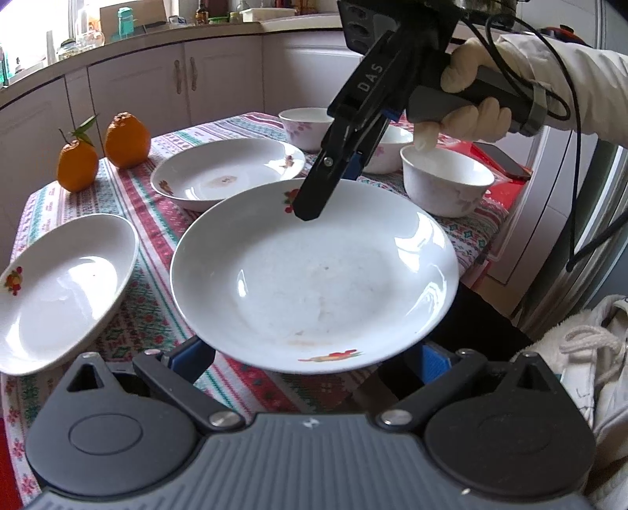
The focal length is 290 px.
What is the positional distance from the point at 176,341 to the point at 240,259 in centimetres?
7.1

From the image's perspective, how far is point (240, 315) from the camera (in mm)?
165

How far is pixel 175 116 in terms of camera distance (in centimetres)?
95.3

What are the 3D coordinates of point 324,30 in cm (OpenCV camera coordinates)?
(4.5, -81.9, 78.4)

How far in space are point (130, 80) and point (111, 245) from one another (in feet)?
3.061

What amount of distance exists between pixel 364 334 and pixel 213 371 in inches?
3.60

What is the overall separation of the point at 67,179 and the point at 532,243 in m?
1.083

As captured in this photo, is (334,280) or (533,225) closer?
(334,280)

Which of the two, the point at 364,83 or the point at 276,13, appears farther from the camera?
the point at 276,13

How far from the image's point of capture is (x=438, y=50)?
159 mm

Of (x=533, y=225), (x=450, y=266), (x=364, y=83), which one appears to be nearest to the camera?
(x=364, y=83)

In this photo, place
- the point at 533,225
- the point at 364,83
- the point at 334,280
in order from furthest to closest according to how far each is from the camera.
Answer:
the point at 533,225
the point at 334,280
the point at 364,83

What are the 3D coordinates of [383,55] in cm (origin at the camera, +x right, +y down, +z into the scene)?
(4.0, -11.4, 12.7)

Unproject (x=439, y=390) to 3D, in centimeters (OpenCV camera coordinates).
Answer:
(3.5, 3.5, 7.0)

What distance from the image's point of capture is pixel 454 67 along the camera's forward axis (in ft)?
0.503

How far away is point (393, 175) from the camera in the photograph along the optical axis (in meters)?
0.364

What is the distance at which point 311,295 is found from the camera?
182mm

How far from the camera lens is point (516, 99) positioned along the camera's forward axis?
6.08 inches

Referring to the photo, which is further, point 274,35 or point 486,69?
point 274,35

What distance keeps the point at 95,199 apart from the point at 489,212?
1.695 feet

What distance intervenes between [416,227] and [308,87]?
40.86 inches

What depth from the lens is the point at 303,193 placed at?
166 millimetres

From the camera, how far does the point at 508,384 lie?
65 millimetres
